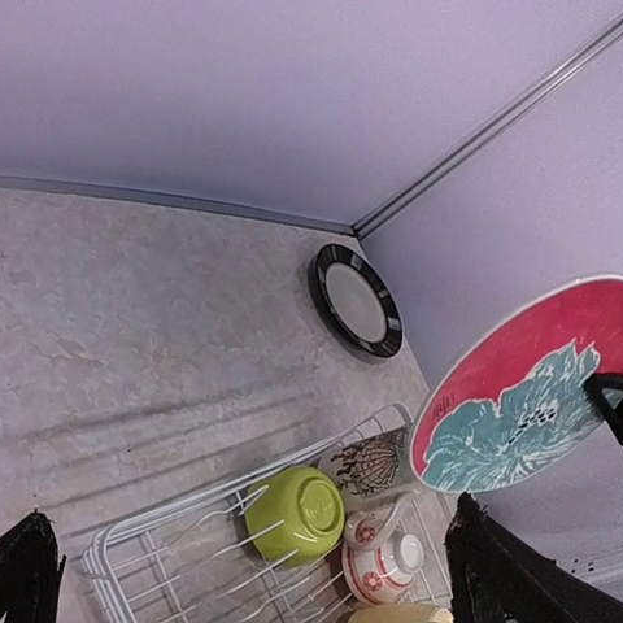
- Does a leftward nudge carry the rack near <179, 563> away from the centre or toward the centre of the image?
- Away from the centre.
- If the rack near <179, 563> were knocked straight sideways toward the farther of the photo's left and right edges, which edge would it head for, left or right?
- Right.
